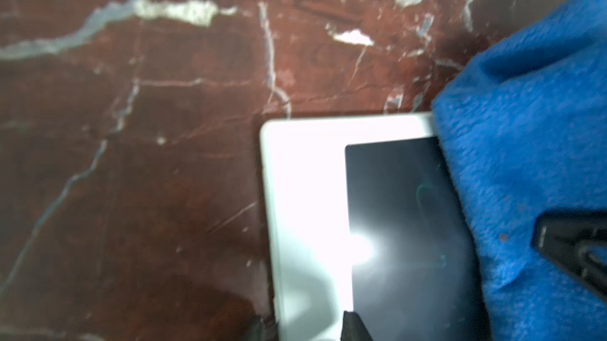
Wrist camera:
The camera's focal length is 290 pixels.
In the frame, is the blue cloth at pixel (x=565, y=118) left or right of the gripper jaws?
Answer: right
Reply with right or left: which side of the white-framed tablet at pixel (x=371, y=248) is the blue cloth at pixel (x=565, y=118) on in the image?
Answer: right
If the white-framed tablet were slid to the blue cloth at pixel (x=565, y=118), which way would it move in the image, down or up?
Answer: up
